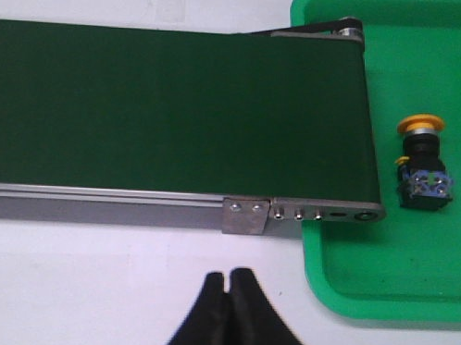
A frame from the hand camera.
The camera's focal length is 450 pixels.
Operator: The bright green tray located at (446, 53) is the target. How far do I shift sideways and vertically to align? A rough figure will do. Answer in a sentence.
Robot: The horizontal and vertical correction to target the bright green tray is 8 inches to the right and 1 inch up.
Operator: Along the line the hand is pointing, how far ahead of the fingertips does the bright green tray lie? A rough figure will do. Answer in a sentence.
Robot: The gripper's remaining advance to be level with the bright green tray is 15 inches.
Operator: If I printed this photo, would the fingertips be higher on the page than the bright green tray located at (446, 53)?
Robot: No.
